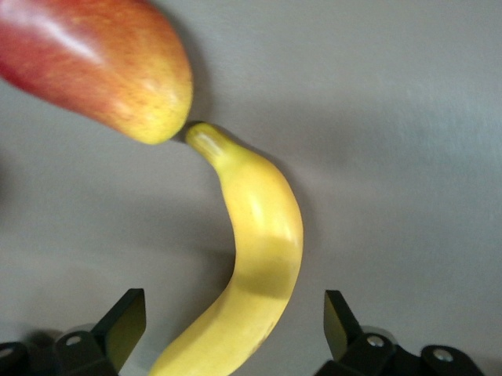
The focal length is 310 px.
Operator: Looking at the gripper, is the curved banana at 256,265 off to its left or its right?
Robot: right
